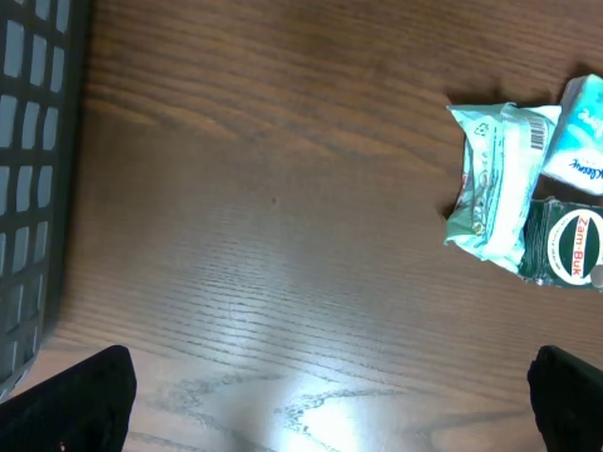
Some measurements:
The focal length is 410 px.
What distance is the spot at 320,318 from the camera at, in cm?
It's about 32.9 cm away.

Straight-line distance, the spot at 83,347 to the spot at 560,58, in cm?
Best guess: 43.7 cm.

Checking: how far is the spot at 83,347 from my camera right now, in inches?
13.3 in or so.

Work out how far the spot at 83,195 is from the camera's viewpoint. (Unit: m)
Looks like 0.320 m.

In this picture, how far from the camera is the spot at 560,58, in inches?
Close to 11.7 in.

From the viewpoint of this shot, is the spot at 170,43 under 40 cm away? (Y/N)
Y

